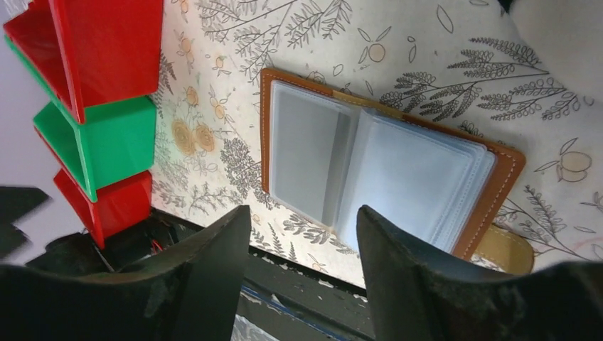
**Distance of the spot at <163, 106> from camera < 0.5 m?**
yes

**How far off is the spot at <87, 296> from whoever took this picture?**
The spot at <87, 296> lies at roughly 0.04 m from the camera.

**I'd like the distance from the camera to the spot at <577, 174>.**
The distance between the lens and the spot at <577, 174> is 0.13 m.

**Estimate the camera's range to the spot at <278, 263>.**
The camera is separated from the spot at <278, 263> by 0.30 m.

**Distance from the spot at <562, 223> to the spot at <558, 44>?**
A straight line from the spot at <558, 44> to the spot at <562, 223> would be 0.08 m long.

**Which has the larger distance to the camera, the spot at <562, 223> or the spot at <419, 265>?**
Between the spot at <562, 223> and the spot at <419, 265>, the one lying at greater depth is the spot at <562, 223>.

